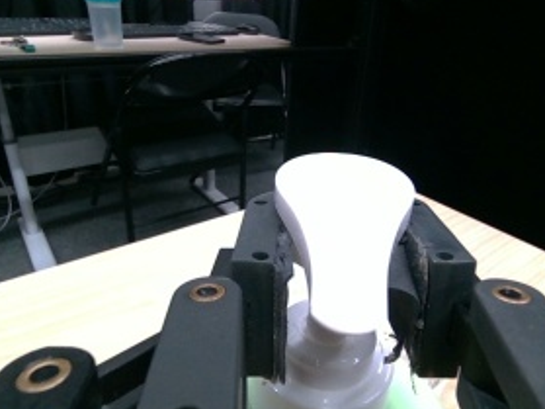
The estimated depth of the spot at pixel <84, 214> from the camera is 189 centimetres.
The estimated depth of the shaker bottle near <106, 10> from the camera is 116 centimetres.
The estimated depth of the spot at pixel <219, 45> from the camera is 134 centimetres.
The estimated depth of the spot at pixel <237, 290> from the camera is 7 centimetres.
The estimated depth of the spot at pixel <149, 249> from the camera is 52 centimetres.
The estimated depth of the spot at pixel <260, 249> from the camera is 9 centimetres.
